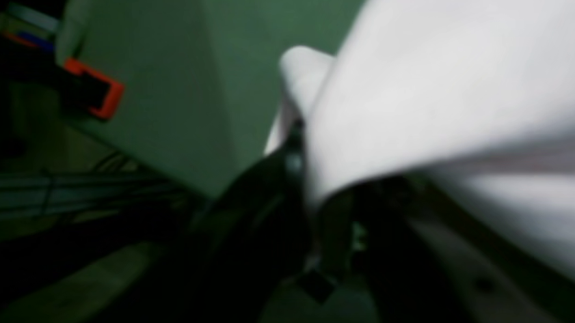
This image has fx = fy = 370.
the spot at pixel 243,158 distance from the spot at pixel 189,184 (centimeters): 4.4
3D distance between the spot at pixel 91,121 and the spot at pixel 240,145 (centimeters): 11.9
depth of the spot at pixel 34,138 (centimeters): 125.2
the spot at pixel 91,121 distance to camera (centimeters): 28.6
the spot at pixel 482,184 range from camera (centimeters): 12.9
